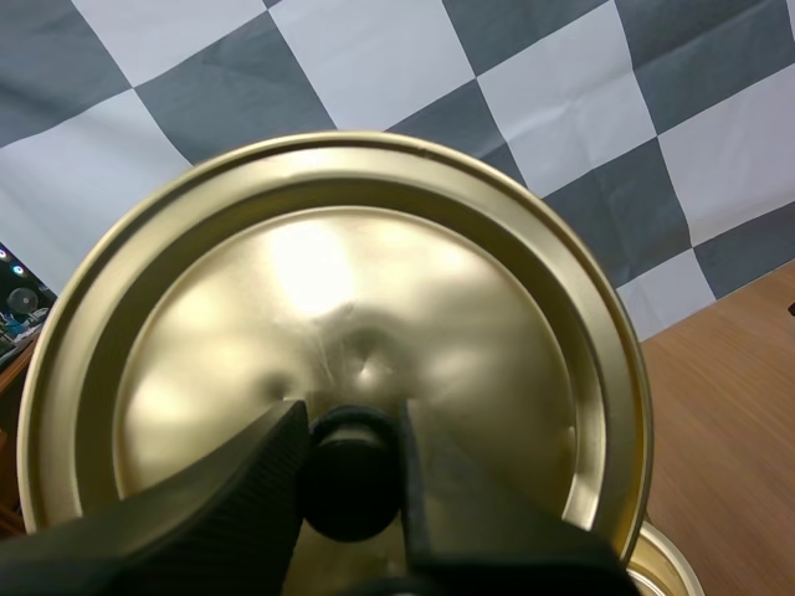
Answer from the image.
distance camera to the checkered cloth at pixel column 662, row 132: 546 millimeters
